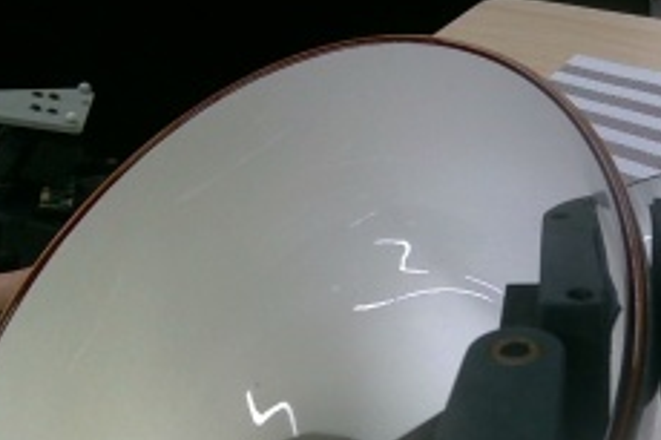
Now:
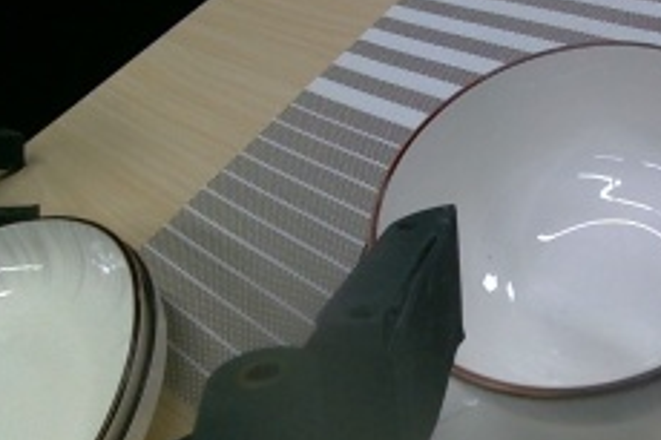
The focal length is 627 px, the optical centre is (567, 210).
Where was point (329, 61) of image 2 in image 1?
hidden
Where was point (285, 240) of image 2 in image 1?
hidden
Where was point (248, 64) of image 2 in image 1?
hidden
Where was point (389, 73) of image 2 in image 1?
hidden
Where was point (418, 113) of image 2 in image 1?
hidden
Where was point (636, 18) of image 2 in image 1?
out of view
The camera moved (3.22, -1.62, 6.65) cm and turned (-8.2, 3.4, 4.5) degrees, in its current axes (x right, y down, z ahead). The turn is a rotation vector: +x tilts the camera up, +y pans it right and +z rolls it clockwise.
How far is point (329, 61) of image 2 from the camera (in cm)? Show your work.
In image 1: hidden, so can't triangulate
Depth by eye ≈ 36.5 cm
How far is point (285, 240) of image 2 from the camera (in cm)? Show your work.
In image 1: hidden, so can't triangulate
Depth by eye ≈ 28.5 cm
